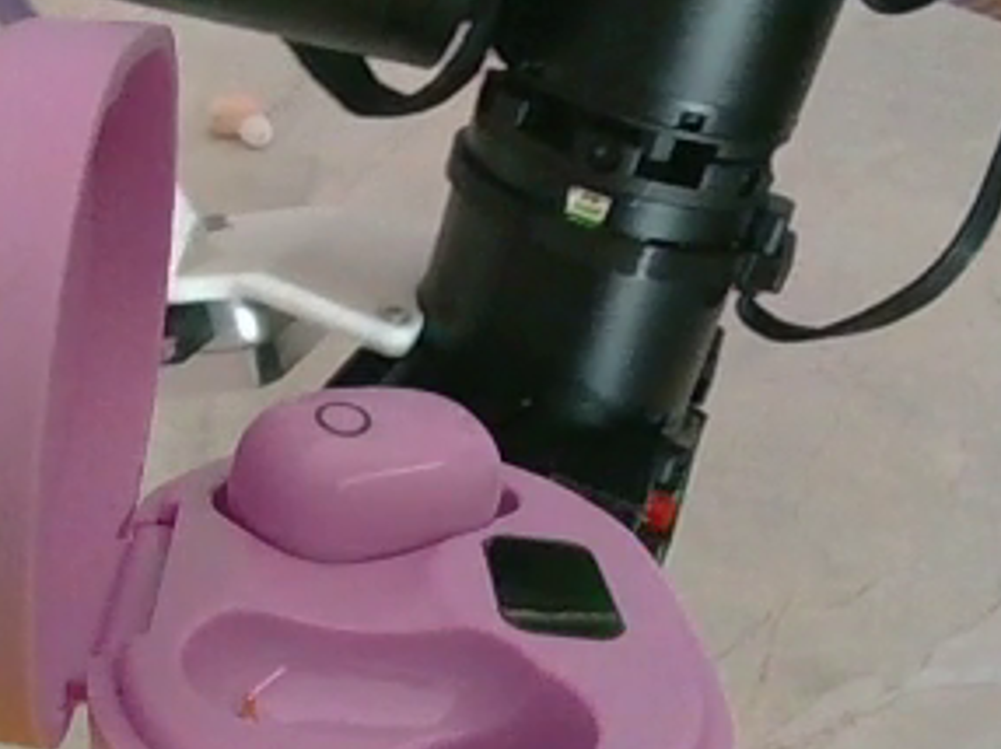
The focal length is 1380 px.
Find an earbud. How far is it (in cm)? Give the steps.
Position in the image: (341, 474)
Edge pixels: (229, 476), (502, 476)
Apparent span = 502 - 229 = 273 px
Actual span ≈ 2.0 cm
Distance = focal length · actual span / apparent span = 1380 · 2.0 / 273 = 10.1 cm
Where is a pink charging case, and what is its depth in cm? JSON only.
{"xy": [418, 708], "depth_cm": 8.5}
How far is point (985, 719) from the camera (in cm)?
35.3
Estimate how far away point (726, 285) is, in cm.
24.9
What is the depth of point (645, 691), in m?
0.082
